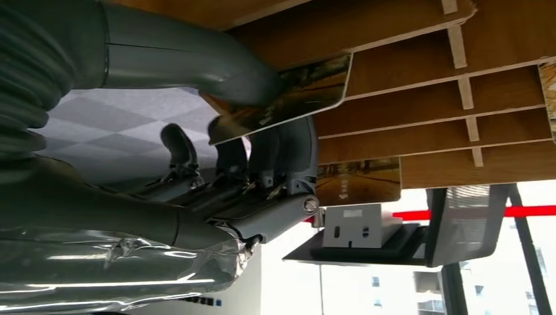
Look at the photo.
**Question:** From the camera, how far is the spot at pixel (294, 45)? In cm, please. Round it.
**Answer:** 12

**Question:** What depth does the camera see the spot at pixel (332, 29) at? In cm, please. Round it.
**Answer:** 12

